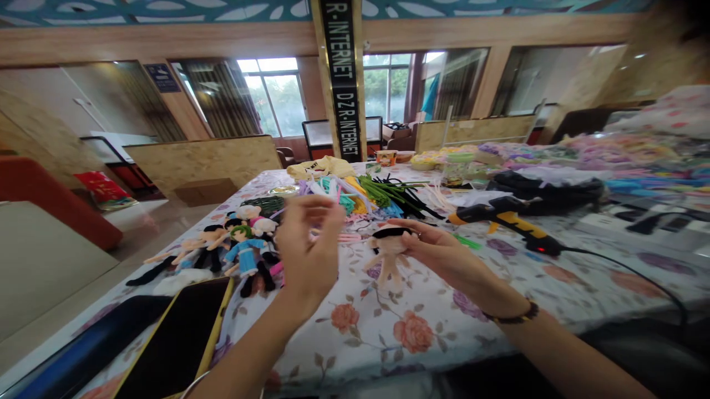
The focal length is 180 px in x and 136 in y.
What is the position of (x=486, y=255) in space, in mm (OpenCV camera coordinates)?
(261, 134, 333)

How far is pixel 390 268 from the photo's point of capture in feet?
0.85

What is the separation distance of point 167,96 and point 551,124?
5183mm

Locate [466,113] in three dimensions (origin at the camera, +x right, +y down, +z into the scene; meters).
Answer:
(1.755, -1.753, 2.621)

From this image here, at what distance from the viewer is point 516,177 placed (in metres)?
0.45

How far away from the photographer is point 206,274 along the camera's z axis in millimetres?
328

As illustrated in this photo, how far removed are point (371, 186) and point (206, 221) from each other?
0.56 m

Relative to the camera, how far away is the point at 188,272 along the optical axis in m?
0.32

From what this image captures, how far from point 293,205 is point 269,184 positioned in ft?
2.78

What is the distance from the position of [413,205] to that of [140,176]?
451.0 centimetres

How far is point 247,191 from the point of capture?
0.82m

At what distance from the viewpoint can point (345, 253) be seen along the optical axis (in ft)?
1.20

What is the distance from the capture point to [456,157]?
616 millimetres

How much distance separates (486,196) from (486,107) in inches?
114.33

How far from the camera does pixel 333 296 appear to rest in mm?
276

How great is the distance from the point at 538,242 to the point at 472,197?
0.696 feet

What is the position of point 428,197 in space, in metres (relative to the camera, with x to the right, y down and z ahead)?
(0.275, -0.024, 0.604)

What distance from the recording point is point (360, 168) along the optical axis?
3.568 ft
